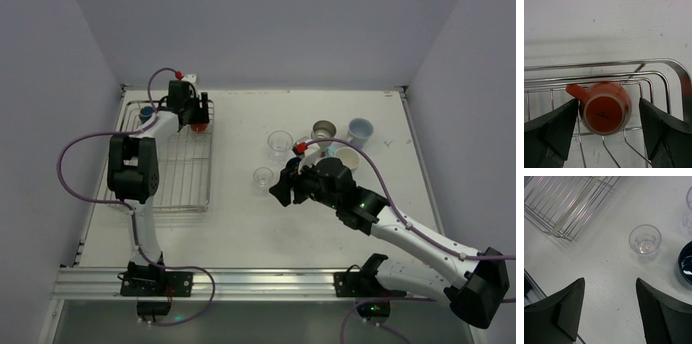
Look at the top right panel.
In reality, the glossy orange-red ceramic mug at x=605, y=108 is 5.3 centimetres wide.
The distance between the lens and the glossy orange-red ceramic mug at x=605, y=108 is 12.9 centimetres.
